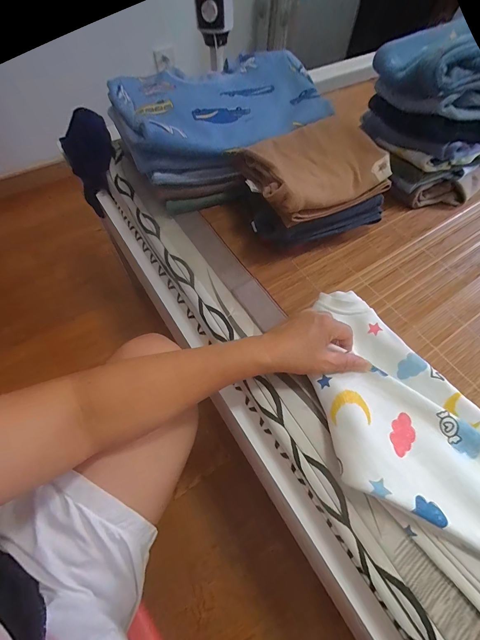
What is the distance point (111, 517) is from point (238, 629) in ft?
1.605

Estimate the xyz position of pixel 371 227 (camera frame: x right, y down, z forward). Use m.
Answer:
(0.236, -0.167, 0.532)

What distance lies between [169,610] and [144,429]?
1.824 feet

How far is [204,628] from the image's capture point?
0.589 metres

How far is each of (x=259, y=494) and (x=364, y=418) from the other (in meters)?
0.494

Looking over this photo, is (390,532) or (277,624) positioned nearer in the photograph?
(390,532)

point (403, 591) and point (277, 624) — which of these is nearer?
point (403, 591)

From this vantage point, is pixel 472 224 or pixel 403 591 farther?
pixel 472 224

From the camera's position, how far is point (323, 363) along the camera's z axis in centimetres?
34.7

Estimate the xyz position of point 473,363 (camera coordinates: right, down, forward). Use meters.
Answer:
(0.324, 0.060, 0.410)

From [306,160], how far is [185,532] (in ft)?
2.563

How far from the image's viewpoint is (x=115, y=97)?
49.0 cm

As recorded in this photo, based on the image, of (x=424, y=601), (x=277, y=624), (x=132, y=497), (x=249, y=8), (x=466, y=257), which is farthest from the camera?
(x=249, y=8)

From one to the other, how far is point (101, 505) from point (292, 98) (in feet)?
2.202

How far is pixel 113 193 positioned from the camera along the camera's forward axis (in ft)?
1.919

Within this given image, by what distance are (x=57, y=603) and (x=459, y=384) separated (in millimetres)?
524

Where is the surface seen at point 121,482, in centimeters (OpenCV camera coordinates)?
(-14.2, 19.4, 35.3)

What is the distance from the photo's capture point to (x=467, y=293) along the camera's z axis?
465 millimetres

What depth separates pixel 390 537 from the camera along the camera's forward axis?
309 mm

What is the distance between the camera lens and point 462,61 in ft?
1.311

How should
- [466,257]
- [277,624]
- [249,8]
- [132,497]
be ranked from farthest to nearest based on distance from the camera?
[249,8] > [277,624] > [466,257] > [132,497]

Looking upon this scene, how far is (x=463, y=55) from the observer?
15.60 inches

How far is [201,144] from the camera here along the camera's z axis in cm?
46.5
